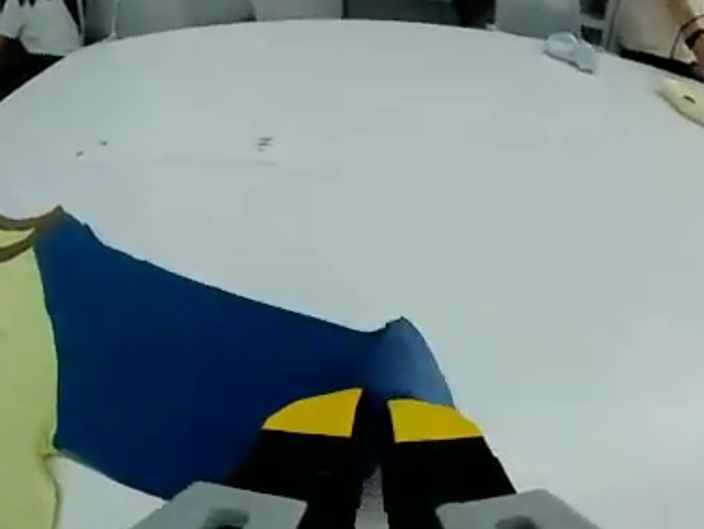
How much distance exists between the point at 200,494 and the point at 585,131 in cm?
52.6

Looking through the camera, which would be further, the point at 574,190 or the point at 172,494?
the point at 574,190

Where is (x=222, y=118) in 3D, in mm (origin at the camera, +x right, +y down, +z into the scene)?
(-151, -165, 413)

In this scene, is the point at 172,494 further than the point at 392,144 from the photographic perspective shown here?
No

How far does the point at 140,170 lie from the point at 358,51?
1.399 ft

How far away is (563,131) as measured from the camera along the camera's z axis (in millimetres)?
409

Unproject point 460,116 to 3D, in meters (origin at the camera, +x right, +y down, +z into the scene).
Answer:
(0.128, -0.171, 0.422)

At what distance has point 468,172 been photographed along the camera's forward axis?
1.114 ft

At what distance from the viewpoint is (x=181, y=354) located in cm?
20.7

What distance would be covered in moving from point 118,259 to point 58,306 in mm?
60

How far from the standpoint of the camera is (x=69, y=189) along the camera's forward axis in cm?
32.0

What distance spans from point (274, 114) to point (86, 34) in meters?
2.01

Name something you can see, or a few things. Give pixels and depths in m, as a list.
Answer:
- blue sleeve (192, 373): 0.199 m

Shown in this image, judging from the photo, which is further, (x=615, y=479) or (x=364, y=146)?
(x=364, y=146)

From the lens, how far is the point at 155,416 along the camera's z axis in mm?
179

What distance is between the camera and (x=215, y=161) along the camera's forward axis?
1.145ft

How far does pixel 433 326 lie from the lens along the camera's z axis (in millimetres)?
228

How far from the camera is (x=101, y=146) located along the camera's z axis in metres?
0.38
